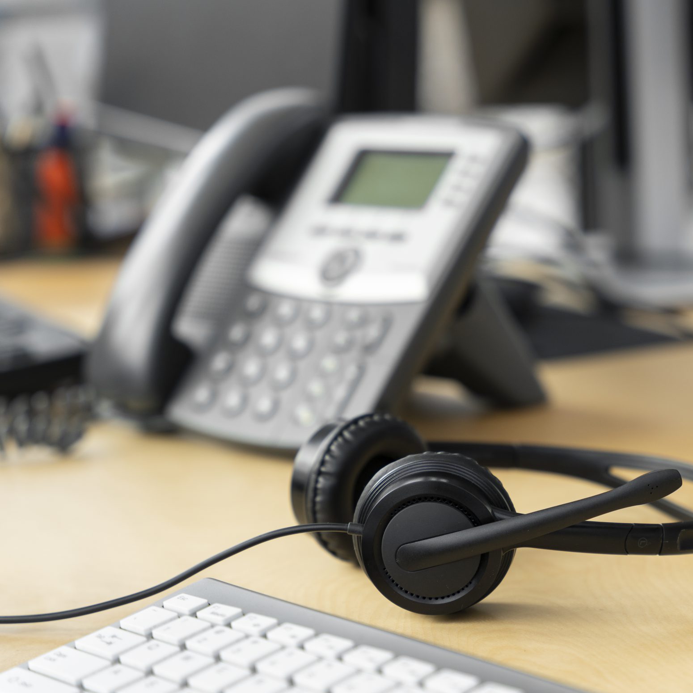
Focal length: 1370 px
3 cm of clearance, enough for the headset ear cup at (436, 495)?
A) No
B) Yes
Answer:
A) No
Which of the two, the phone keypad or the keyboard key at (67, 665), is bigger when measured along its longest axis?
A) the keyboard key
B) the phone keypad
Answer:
B) the phone keypad
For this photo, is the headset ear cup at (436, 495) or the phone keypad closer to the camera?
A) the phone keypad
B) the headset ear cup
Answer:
B) the headset ear cup
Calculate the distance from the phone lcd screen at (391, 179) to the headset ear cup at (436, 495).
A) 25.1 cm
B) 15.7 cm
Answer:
A) 25.1 cm
